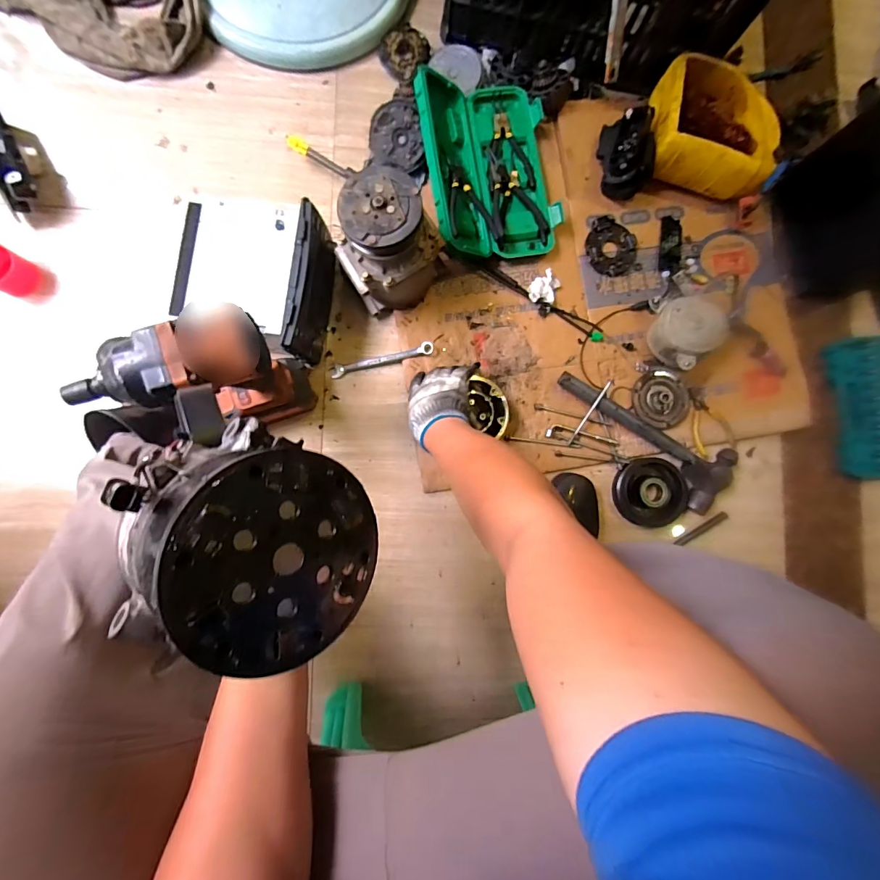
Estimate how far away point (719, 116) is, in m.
0.668
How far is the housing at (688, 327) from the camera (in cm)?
69.3
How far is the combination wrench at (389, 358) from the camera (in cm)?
69.2
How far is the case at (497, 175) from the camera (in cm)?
68.0
